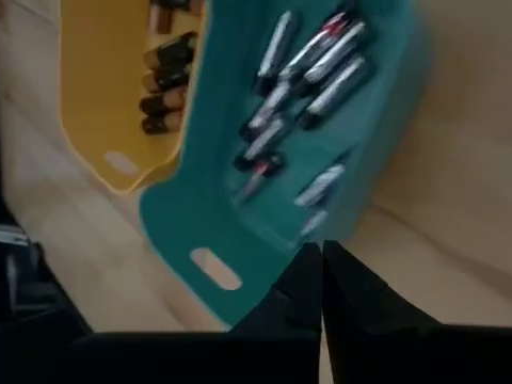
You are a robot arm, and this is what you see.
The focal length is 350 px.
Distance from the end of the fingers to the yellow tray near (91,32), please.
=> 22.7 centimetres
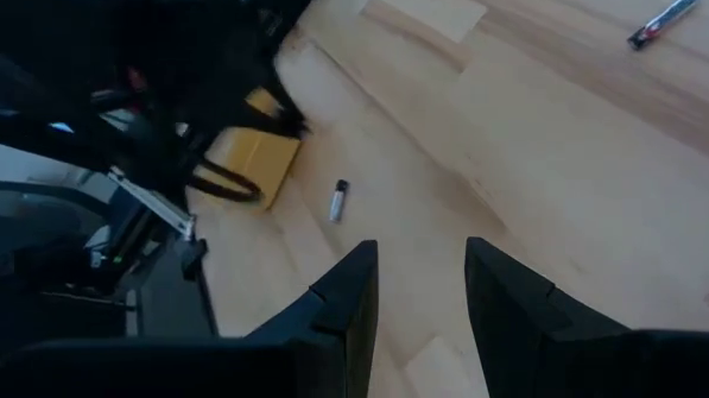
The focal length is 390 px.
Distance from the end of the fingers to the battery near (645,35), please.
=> 25.3 centimetres
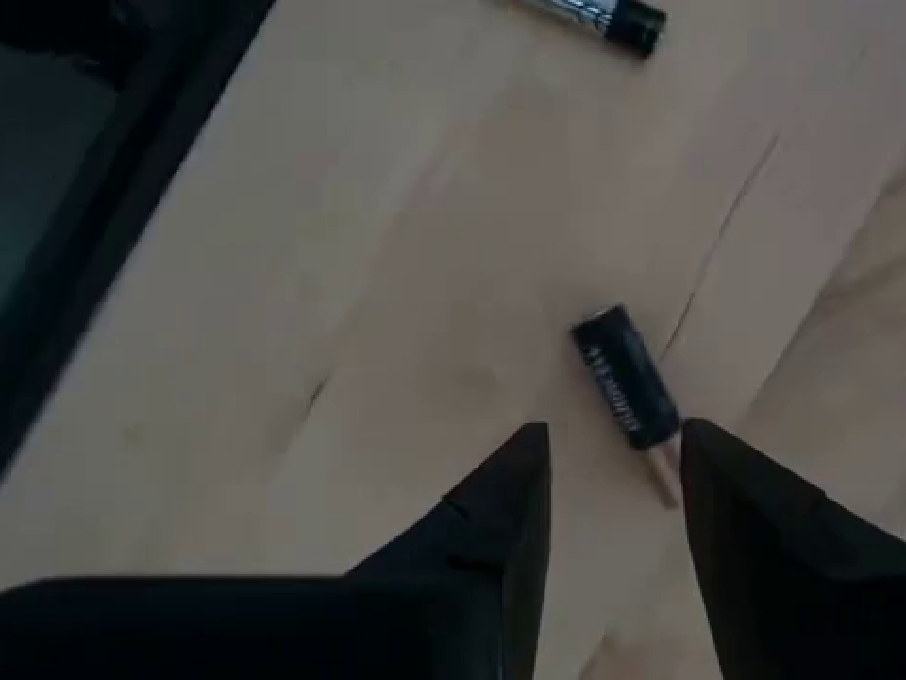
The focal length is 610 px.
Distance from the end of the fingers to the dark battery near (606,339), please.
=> 4.2 centimetres
